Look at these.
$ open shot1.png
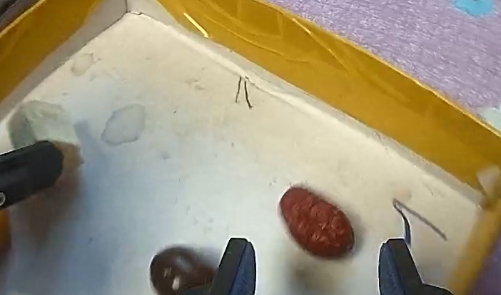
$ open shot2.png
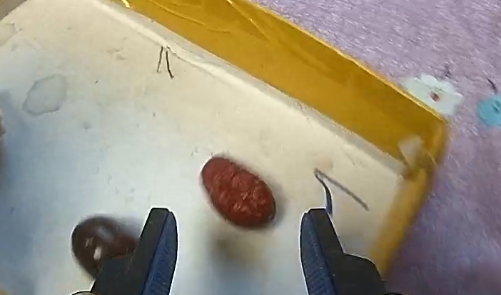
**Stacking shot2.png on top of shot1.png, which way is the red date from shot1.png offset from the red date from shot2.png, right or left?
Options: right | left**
right

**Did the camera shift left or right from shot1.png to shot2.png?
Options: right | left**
right

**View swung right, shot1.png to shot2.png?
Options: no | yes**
yes

